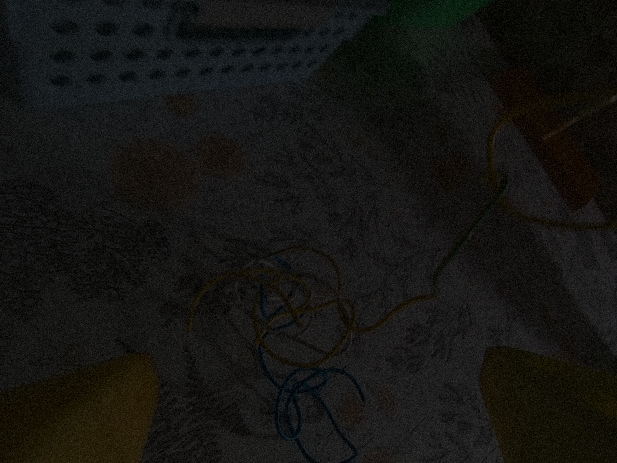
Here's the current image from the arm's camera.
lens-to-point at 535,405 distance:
7.1 cm
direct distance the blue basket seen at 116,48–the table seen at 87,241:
8.4 cm
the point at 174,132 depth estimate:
21.0 cm
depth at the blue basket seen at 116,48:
15.8 cm
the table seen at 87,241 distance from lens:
16.4 cm
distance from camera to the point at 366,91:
33.5 cm
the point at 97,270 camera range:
16.2 cm
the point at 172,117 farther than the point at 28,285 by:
6.6 cm
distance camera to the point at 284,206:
23.2 cm
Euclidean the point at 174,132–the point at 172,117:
1.1 cm
